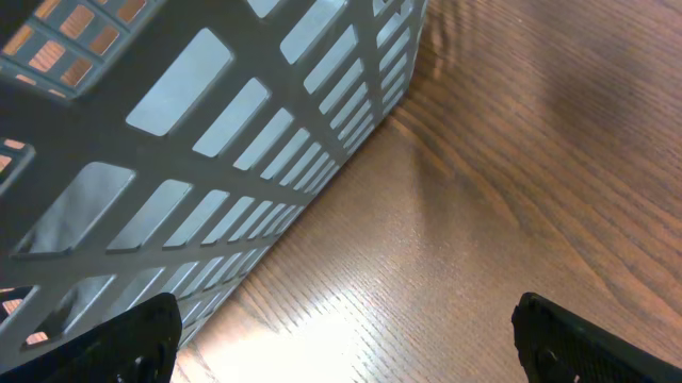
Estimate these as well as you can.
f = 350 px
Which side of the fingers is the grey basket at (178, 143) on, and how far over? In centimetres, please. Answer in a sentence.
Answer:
The left-right offset of the grey basket with respect to the end effector is 3.9cm to the left.
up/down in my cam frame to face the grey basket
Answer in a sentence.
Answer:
For the jaws to point directly at the grey basket, the camera frame direction is up.
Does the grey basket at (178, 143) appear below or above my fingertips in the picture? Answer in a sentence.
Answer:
In the picture, the grey basket at (178, 143) is above the fingertips.
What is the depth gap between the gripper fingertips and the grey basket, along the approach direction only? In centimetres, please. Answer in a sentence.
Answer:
Looking down the gripper's axis, the fingertips are behind the grey basket by 1.0cm.
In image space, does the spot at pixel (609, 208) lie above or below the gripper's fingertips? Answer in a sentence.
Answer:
The spot at pixel (609, 208) appears above the gripper's fingertips in the 2D image.
